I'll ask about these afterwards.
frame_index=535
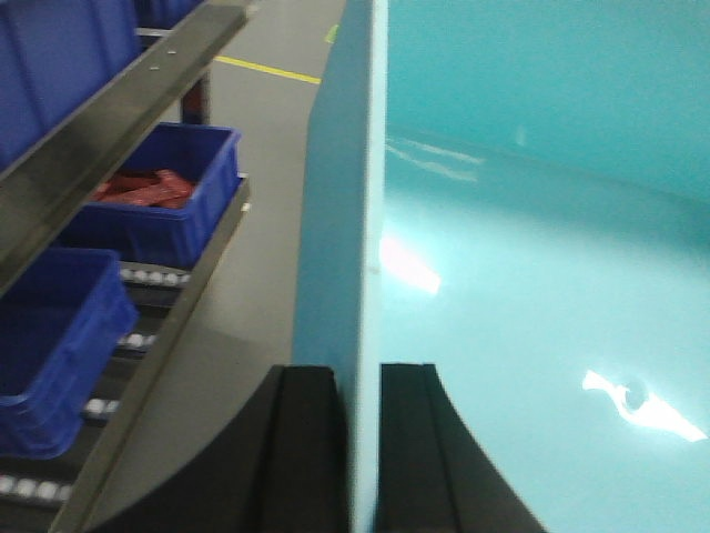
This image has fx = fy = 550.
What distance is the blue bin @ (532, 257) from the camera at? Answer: Looks like 25.0 cm.
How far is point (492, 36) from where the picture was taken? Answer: About 24.2 cm from the camera.
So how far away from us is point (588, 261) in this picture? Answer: Around 25.3 cm.
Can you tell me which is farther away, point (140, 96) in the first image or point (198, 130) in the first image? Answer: Point (198, 130) in the first image is further.
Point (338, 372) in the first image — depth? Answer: Depth: 11.7 cm.
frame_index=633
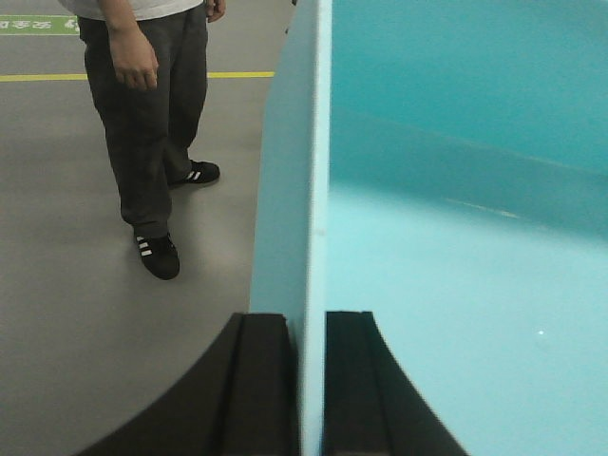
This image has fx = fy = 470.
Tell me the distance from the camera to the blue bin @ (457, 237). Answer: 24.5 cm, roughly.
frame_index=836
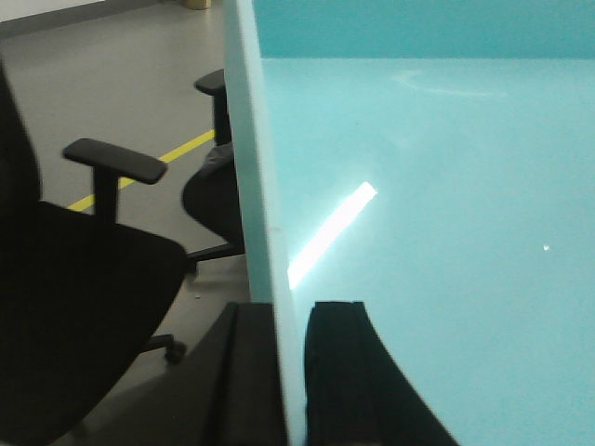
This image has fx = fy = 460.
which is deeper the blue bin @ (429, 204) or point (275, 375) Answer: The blue bin @ (429, 204).
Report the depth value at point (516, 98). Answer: 25.4 cm, roughly.
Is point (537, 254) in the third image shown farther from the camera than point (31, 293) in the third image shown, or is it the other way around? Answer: I'd go with point (31, 293) in the third image shown.
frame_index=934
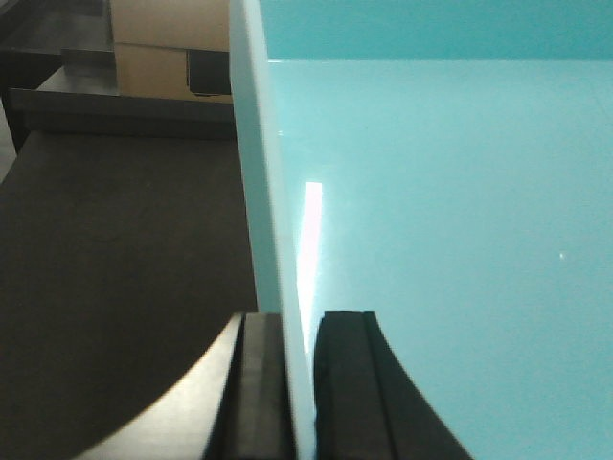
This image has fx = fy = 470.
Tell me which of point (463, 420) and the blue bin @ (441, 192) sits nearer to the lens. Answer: Point (463, 420) is closest.
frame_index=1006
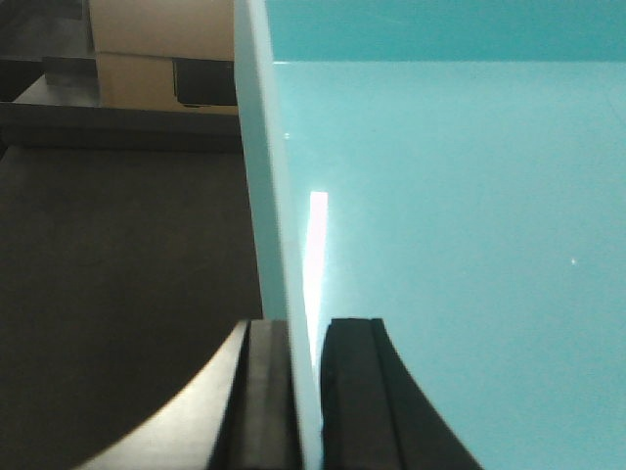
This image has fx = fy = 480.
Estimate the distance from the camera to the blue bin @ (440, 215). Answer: Maybe 22.5 cm.
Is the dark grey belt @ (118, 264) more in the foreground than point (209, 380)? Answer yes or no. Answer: No
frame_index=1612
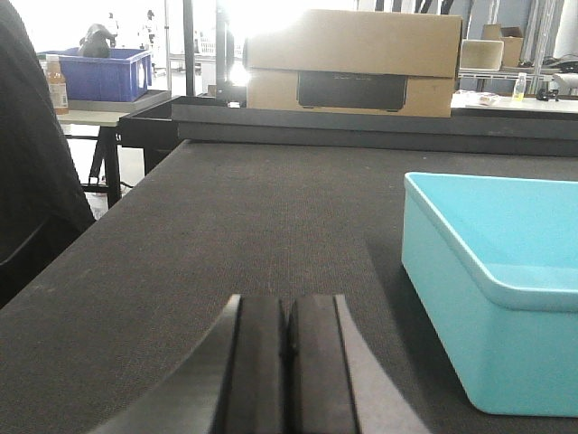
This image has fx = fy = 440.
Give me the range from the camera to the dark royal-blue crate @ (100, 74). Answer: Maybe 146.3 cm.
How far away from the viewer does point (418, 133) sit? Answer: Approximately 95.6 cm.
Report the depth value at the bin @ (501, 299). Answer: Roughly 25.5 cm.
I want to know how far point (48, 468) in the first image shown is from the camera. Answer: It's 91.6 cm away.
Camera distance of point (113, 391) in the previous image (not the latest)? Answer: About 52.0 cm from the camera.
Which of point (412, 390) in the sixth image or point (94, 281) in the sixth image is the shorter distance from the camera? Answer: Point (412, 390) in the sixth image is closer to the camera.
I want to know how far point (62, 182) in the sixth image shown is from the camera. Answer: The camera is 89.5 cm from point (62, 182) in the sixth image shown.
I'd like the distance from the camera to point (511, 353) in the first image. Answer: Maybe 24.1 cm.
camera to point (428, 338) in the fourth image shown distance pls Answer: It's 19.7 cm away.
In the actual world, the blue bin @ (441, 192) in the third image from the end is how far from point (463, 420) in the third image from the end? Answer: About 9.9 cm apart.
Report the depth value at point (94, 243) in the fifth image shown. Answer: Approximately 68.1 cm.
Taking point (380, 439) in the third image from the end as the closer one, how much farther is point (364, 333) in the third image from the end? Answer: Roughly 2.5 cm.
